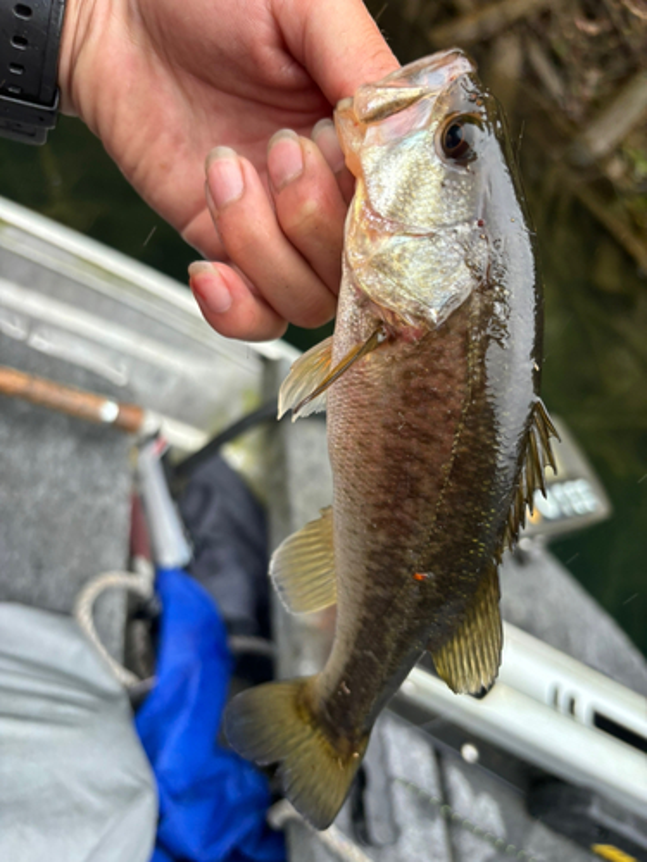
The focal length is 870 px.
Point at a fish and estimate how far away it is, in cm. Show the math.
Position in the image: (411, 423)
Opposite edges: (328, 823), (466, 57)
Apparent size = sqrt((466 - 328)^2 + (823 - 57)^2) = 778 px
Real size: about 26.0 cm
Depth = focal length * real size / apparent size = 870 * 26.0 / 778 = 29.1 cm
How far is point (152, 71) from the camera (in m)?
0.378
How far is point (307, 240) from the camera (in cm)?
32.0
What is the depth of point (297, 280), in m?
0.329
